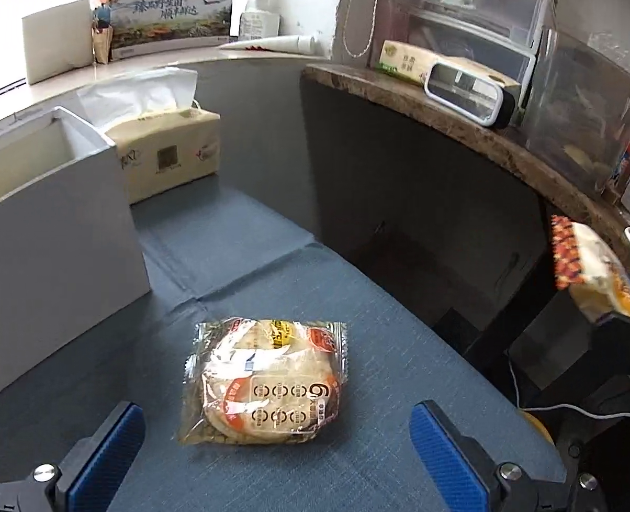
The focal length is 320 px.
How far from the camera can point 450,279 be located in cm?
123.5

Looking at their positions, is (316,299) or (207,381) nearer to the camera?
(207,381)

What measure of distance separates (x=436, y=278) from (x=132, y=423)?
126.6 cm

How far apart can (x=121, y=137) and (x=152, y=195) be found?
0.078m

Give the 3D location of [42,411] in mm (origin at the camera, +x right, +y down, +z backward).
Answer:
(-172, 91, -130)

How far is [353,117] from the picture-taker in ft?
2.345

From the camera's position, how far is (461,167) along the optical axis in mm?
1041

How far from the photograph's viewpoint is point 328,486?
0.141 meters

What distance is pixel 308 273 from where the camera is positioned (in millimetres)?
263

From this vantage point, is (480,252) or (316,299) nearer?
(316,299)

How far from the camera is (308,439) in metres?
0.150

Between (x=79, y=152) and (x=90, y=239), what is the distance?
129 mm

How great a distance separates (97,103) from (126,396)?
286 mm

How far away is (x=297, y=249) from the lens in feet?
0.931

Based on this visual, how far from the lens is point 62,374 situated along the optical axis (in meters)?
0.154

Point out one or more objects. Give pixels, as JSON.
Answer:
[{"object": "clear-wrapped snack", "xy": [267, 382]}]

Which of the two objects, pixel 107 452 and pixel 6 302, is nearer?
pixel 107 452

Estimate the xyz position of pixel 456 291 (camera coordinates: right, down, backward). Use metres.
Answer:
(0.567, 0.121, -1.192)
